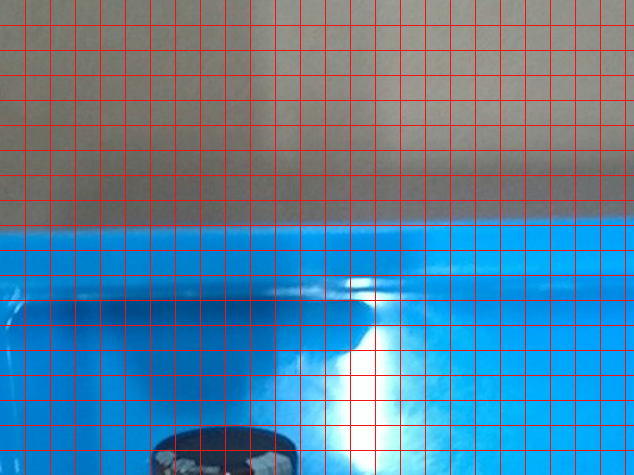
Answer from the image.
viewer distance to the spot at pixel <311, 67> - 19.2 cm
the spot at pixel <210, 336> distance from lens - 19.9 cm
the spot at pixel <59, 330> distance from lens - 19.4 cm
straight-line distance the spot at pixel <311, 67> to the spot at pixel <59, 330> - 10.3 cm
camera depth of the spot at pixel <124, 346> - 19.7 cm
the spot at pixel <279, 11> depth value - 18.9 cm
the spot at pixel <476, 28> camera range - 19.4 cm
